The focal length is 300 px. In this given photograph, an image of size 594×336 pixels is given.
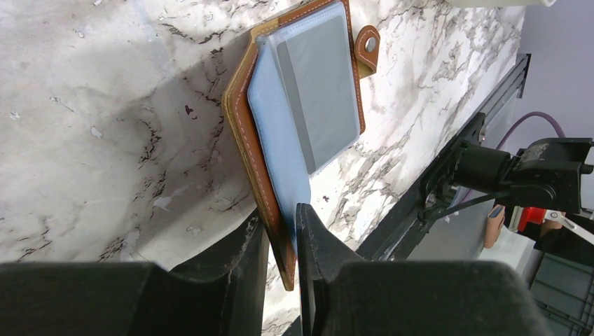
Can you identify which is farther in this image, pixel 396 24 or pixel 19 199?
pixel 396 24

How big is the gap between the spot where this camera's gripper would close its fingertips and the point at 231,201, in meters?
0.043

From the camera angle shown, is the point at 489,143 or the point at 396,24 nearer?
the point at 396,24

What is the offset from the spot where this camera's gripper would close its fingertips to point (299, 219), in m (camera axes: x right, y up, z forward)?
(0.007, 0.000, -0.028)

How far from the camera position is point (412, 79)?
291 mm

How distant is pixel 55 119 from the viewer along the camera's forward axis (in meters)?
0.108

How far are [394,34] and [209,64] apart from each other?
0.556 feet

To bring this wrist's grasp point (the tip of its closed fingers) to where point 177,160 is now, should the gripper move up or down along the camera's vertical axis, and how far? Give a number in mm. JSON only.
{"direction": "up", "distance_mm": 24}

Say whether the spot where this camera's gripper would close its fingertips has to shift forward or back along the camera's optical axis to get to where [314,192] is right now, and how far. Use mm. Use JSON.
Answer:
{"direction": "forward", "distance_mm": 83}

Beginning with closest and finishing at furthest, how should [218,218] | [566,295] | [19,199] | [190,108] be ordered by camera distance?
[19,199] → [190,108] → [218,218] → [566,295]

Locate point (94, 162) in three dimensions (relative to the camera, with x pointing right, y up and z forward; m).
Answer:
(-0.083, 0.004, 0.121)

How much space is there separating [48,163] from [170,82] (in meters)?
0.055

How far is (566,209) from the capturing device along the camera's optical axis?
338 millimetres

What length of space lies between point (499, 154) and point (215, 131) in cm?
39.3

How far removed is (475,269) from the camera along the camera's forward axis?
34mm

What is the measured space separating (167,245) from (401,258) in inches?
13.29

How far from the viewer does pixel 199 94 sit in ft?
0.471

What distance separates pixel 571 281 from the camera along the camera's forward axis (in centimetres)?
209.9

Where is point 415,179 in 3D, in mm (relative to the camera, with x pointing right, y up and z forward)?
(141, -10, 372)

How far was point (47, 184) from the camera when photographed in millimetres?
112

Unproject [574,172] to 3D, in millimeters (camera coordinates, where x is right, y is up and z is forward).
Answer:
(290, -1, 317)

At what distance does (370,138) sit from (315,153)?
87 mm

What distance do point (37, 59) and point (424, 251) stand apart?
0.506m

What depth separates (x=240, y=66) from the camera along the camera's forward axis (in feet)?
0.387

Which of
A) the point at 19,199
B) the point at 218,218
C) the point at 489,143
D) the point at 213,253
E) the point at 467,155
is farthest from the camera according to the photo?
the point at 489,143

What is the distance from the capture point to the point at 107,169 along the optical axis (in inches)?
4.92

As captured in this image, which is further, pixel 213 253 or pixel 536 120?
pixel 536 120
